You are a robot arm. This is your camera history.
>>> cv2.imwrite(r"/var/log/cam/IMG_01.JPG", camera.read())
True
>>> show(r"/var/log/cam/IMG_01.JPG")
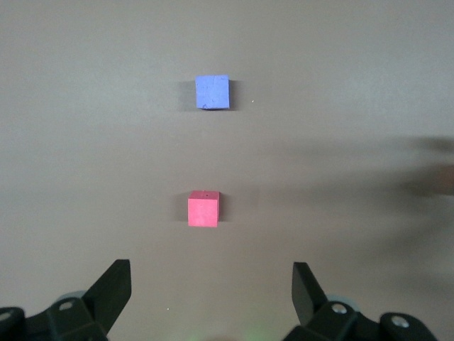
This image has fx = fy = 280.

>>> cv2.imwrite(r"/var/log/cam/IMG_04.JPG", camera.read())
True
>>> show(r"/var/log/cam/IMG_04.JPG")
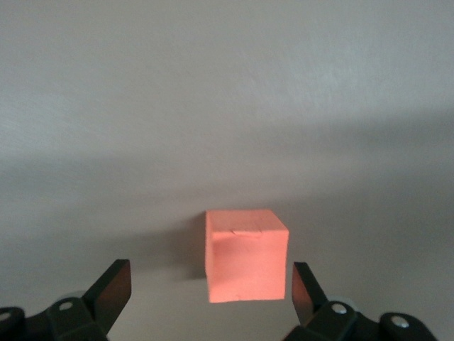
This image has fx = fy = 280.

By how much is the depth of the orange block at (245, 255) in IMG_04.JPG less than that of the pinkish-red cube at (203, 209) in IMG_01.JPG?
34.9 cm

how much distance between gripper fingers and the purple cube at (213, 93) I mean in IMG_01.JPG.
about 41.1 cm

